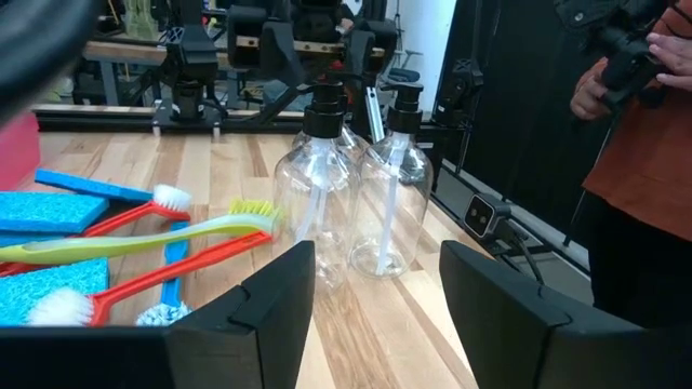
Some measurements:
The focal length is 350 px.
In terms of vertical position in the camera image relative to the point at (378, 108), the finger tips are further down.
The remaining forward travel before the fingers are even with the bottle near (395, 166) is 8.0 inches.
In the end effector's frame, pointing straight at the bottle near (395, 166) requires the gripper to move down.
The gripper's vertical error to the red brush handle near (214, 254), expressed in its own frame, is 4.3 inches down.
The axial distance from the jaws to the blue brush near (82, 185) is 11.0 inches.
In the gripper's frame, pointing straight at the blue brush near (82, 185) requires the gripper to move down.
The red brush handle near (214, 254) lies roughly 10.5 inches from the fingertips.
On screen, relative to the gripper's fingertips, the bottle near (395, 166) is higher.
